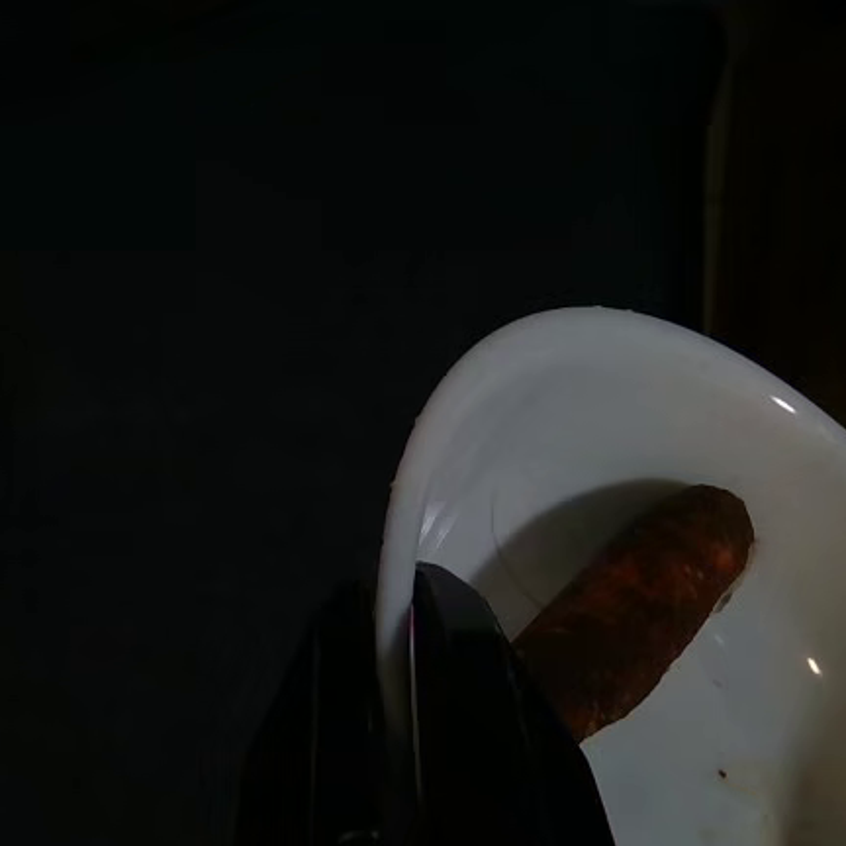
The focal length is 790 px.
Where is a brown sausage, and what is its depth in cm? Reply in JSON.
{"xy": [637, 600], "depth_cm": 13.9}
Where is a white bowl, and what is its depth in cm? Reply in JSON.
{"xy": [792, 470], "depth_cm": 16.0}
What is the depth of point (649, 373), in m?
0.146
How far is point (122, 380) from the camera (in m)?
0.579
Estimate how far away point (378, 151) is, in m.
0.636
